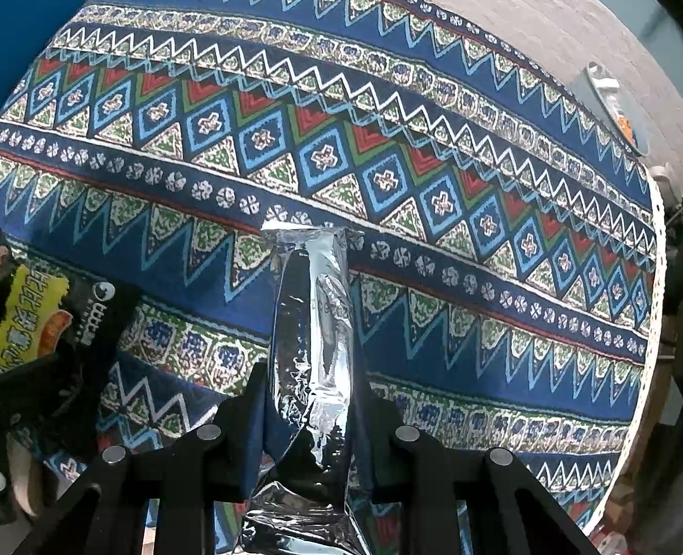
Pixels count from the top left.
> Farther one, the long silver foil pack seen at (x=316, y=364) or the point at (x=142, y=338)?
the point at (x=142, y=338)
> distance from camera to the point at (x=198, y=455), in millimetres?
61mm
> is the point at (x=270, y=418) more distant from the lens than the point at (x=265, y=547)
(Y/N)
Y
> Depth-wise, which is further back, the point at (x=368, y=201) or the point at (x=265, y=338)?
the point at (x=368, y=201)
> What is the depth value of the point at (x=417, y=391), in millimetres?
155mm
